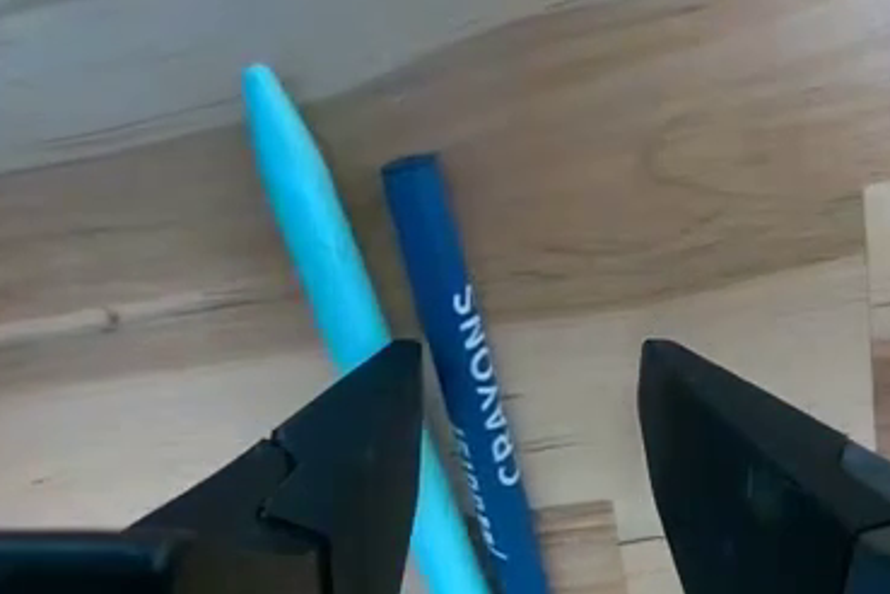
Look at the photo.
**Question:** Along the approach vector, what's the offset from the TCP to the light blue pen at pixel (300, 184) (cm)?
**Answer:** 1.0

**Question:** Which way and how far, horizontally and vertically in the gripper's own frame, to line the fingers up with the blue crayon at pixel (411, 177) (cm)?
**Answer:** left by 1.9 / up by 2.7

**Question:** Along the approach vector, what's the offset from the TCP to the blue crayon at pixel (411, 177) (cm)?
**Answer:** 0.8

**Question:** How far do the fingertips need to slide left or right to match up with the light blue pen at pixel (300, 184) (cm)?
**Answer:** left by 3.5

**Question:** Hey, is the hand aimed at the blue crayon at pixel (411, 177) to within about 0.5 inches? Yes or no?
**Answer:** No

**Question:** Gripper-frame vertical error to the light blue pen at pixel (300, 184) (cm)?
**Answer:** up by 2.6

